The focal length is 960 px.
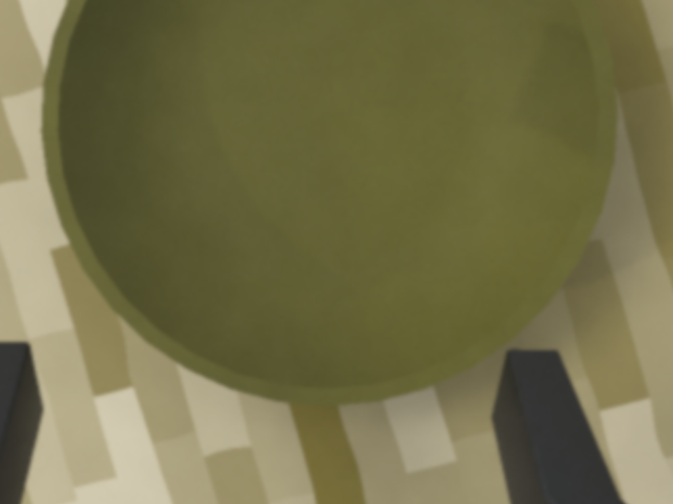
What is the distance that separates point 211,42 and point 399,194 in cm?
4.4

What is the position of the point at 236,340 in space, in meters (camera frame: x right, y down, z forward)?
(-0.018, 0.016, 0.171)

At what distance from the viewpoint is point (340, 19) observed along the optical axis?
173 mm

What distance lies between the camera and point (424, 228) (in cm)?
17.7

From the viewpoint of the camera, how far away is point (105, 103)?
16.9 cm

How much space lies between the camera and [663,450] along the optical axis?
185mm

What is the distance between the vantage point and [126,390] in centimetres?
18.6

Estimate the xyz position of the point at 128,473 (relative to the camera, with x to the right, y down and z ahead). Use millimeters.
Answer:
(-41, 43, 188)

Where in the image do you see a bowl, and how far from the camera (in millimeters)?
(330, 117), 175 millimeters

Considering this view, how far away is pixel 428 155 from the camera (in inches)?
6.90

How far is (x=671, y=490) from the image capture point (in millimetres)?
185

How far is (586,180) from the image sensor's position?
16.2 centimetres
